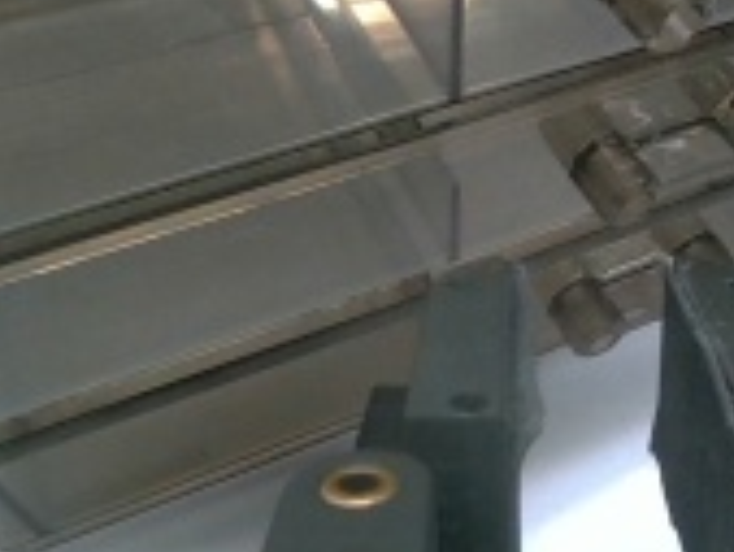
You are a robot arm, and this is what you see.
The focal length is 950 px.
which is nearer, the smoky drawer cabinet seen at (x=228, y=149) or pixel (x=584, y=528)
the smoky drawer cabinet seen at (x=228, y=149)
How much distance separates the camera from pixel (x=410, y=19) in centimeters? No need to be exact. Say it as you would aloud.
eleven centimetres
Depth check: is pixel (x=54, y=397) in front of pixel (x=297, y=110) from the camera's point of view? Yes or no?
no
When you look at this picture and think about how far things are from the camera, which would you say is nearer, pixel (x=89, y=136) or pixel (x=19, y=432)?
pixel (x=89, y=136)
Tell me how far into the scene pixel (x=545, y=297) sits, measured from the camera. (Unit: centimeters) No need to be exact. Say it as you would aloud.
sixteen centimetres
